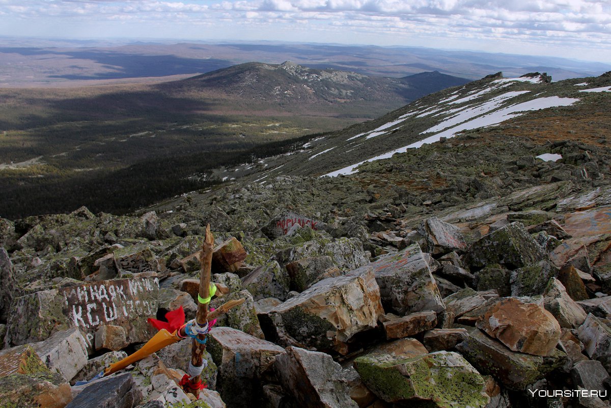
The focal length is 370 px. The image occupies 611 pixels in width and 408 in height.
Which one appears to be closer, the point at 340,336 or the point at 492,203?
the point at 340,336

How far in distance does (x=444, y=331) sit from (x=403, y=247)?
475 cm

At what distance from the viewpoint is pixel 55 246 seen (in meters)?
15.3

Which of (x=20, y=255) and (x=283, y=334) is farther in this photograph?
(x=20, y=255)

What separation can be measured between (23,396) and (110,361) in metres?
1.43

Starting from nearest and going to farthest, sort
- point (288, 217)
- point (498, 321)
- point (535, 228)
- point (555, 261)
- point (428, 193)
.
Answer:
point (498, 321), point (555, 261), point (535, 228), point (288, 217), point (428, 193)

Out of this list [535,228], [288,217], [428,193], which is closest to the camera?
[535,228]

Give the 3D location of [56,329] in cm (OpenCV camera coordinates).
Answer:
(-348, 175, 513)

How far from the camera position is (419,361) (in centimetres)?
425

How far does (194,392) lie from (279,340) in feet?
5.49

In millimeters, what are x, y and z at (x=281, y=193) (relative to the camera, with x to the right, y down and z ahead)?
(-1493, -690, 23156)

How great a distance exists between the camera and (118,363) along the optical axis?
4082 mm

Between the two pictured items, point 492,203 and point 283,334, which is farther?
point 492,203

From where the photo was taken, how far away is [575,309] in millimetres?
5855

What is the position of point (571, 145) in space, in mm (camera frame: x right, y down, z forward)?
(15335, -3390, 21172)

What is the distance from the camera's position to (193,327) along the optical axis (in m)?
3.73

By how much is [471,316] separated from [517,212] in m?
6.99

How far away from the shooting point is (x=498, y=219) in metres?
11.6

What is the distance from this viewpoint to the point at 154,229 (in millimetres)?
13836

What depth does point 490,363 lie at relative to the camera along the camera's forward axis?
4.70 metres

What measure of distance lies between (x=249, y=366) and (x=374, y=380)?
1577 mm

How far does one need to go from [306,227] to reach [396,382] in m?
6.71

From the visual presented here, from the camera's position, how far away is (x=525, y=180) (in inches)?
704
